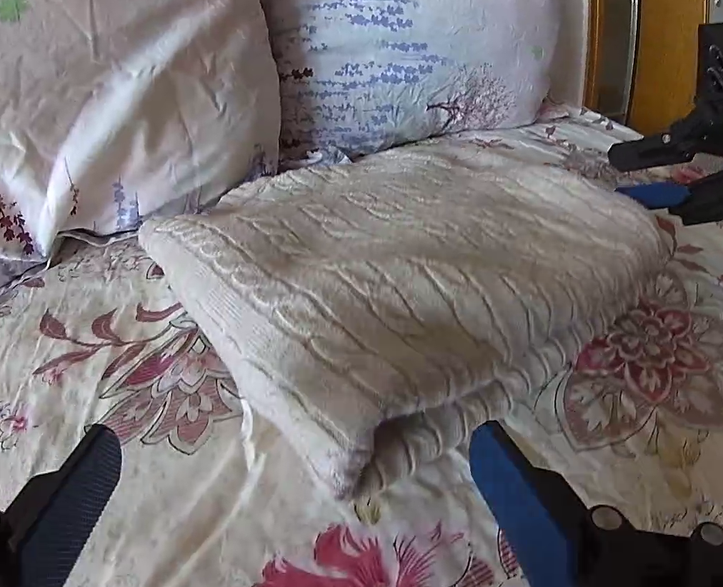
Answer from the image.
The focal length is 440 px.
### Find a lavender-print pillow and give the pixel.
[406, 1]

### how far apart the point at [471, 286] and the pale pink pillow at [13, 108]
0.272 m

